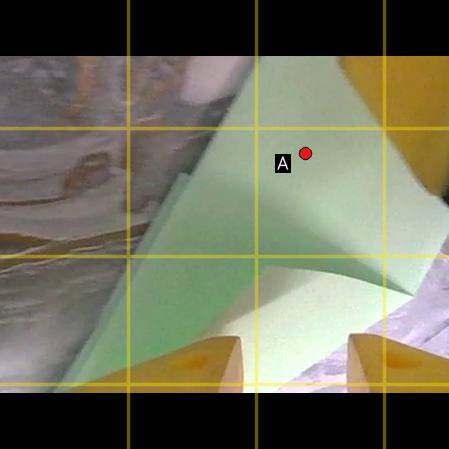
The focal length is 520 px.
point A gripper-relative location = 0.3 cm to the right / 2.1 cm up / 4.4 cm forward
